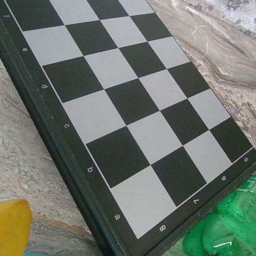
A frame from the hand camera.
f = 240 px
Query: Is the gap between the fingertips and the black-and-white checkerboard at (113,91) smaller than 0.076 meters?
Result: no
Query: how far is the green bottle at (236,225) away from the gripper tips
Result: 12.5 centimeters in a straight line.
